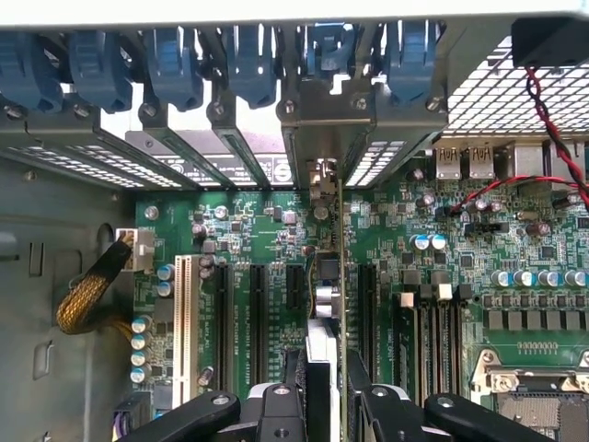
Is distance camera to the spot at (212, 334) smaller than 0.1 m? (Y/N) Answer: N
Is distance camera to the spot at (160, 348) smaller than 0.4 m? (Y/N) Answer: Y
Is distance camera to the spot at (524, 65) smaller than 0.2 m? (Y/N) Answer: Y
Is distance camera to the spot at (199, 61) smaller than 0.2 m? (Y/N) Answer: Y
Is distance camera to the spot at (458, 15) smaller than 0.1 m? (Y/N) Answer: Y
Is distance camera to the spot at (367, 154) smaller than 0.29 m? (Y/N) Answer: Y
